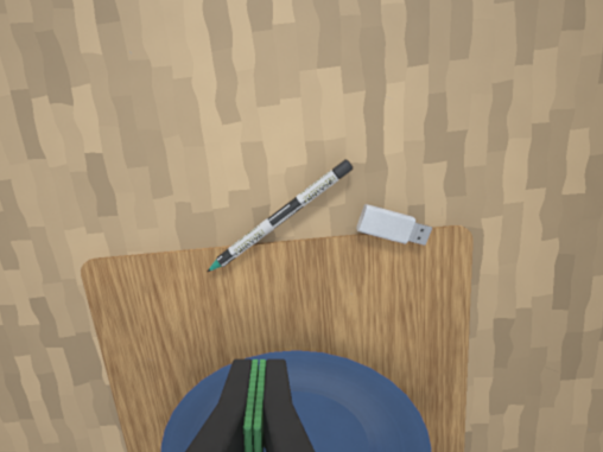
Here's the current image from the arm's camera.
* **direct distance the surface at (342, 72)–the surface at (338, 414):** 23cm
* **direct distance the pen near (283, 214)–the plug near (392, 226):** 7cm
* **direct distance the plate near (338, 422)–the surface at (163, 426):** 13cm
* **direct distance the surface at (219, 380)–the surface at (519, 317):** 21cm
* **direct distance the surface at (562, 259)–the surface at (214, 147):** 23cm
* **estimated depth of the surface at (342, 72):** 21cm
